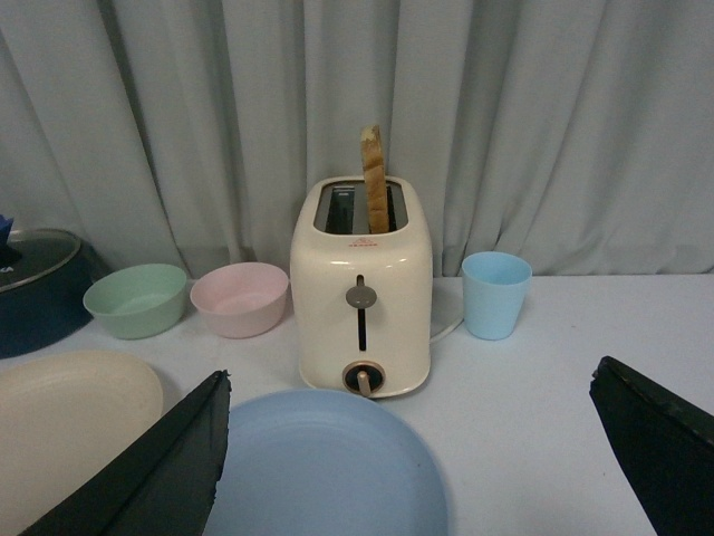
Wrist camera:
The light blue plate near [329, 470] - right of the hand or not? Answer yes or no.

no

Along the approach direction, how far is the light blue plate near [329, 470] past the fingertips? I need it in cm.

15.8 cm

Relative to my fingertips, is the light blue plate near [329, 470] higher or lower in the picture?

lower

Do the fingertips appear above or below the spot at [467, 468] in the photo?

above

